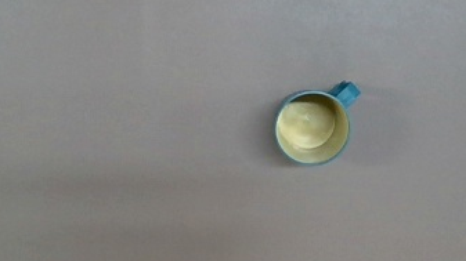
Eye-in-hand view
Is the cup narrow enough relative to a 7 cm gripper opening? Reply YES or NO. NO
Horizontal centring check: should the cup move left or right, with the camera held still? left
